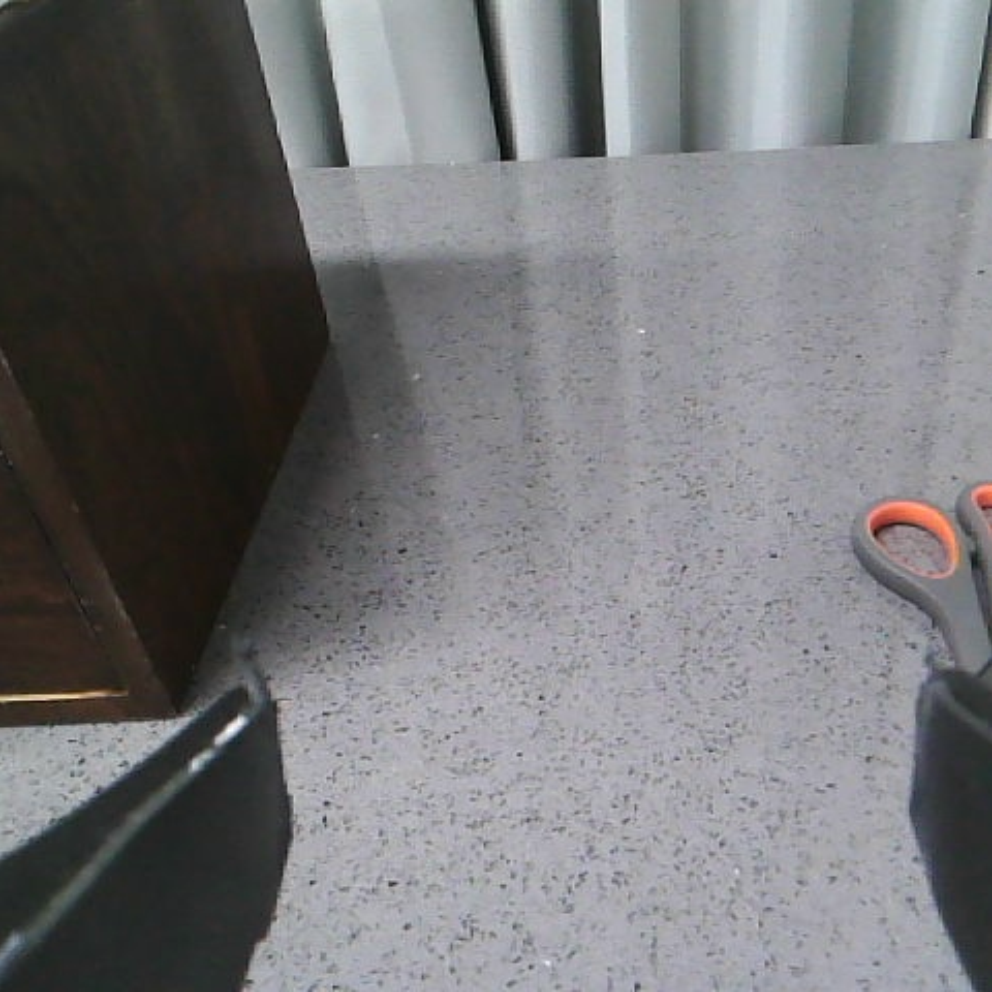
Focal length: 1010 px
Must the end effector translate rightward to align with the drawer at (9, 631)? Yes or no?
no
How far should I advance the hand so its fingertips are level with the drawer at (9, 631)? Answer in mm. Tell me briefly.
Approx. 182 mm.
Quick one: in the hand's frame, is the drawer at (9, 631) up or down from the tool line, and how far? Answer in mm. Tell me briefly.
Move 85 mm down.
